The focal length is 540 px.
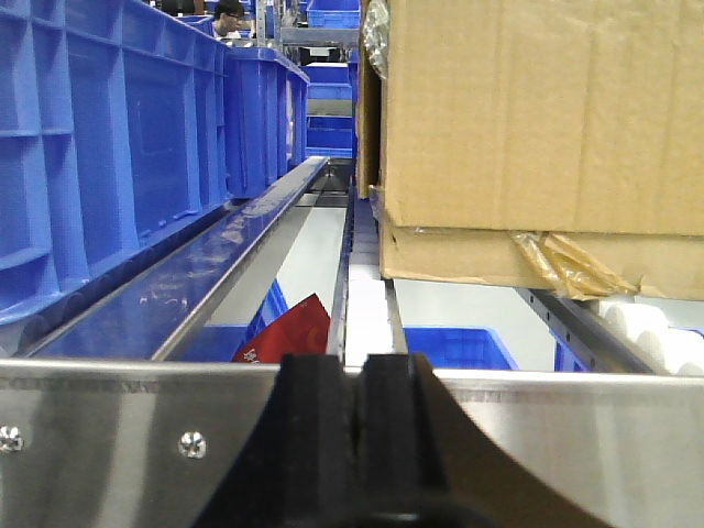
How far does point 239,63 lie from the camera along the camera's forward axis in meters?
0.607

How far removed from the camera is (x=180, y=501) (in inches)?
5.77

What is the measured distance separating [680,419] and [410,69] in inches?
7.89

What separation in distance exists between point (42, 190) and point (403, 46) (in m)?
0.189

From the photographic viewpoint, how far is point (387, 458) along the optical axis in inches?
3.31

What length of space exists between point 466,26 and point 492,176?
78mm

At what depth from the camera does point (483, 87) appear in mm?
288

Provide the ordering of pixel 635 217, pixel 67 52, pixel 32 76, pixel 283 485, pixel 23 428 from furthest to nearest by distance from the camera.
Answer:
pixel 635 217 → pixel 67 52 → pixel 32 76 → pixel 23 428 → pixel 283 485

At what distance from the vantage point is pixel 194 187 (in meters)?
0.499

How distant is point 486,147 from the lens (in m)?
0.294

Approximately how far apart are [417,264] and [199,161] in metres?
0.278

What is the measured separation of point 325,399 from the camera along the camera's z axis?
96 mm

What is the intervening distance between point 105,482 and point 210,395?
0.035 m

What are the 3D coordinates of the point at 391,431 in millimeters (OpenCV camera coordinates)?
(6, 30, 90)

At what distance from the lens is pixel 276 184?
78.8 cm

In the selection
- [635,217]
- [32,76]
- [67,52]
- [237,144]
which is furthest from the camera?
[237,144]

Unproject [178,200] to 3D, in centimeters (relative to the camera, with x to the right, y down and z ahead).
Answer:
(-14.4, -3.8, 45.8)

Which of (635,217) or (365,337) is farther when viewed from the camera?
(635,217)

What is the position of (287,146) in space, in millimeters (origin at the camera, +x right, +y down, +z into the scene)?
(-116, -182, 997)

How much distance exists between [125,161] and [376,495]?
1.023ft

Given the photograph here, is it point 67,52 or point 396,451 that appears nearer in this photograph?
point 396,451

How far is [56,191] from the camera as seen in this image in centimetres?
27.0
